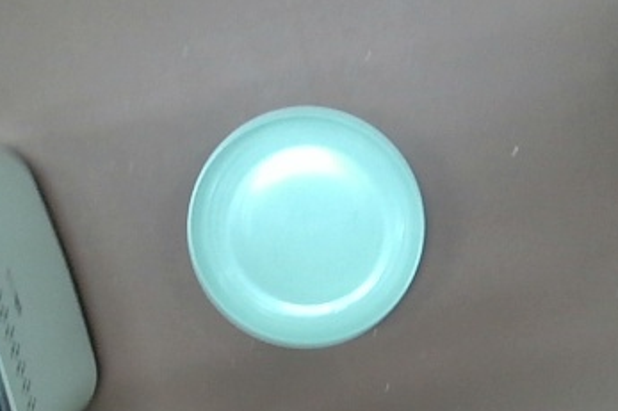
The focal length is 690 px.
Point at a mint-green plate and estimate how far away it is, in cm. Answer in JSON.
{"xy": [307, 207], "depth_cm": 59.3}
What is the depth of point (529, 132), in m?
0.58
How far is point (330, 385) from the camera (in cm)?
61.7
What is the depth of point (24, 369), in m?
0.47
